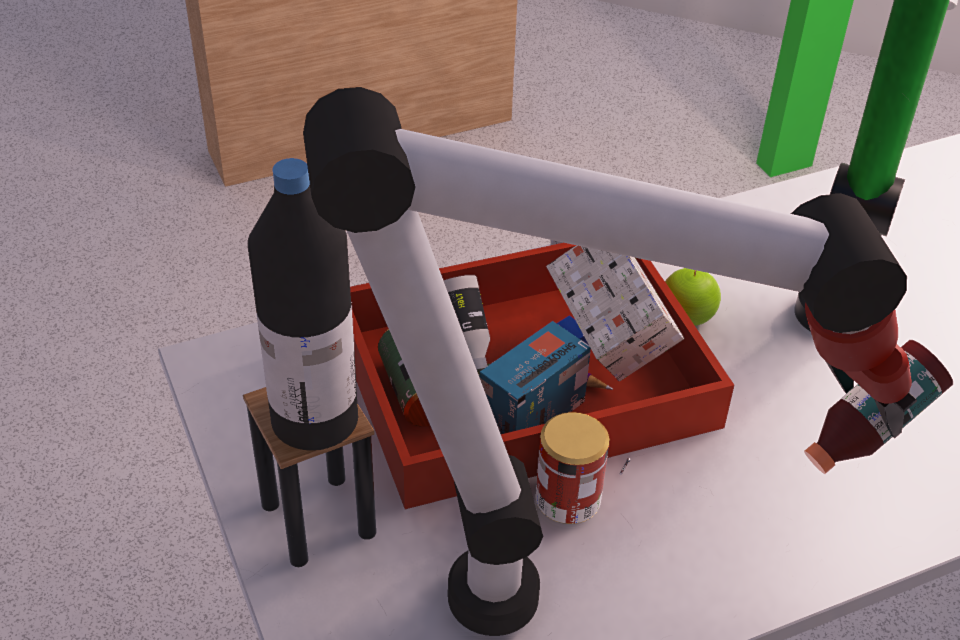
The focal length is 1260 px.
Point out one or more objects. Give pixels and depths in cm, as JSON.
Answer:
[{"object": "can", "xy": [571, 467], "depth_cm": 133.3}]

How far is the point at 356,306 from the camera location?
1.583 metres

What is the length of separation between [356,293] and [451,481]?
29.4 centimetres

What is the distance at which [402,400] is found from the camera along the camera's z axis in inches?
57.97

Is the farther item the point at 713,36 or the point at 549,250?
the point at 713,36

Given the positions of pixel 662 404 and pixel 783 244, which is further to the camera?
pixel 662 404

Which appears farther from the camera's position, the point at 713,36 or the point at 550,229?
the point at 713,36

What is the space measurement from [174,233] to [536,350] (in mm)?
1772

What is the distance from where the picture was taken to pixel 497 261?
161.4 centimetres

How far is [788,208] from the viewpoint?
1831 mm

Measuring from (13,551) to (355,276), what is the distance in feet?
3.214

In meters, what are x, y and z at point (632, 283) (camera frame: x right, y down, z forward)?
(0.179, -0.043, 1.476)

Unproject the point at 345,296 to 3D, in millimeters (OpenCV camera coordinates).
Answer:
(-122, -21, 1143)

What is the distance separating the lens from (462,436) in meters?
1.102

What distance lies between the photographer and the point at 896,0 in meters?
1.327

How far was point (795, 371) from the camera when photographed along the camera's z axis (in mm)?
1587

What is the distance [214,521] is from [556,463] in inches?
48.77

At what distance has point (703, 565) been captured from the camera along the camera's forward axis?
1.367 m
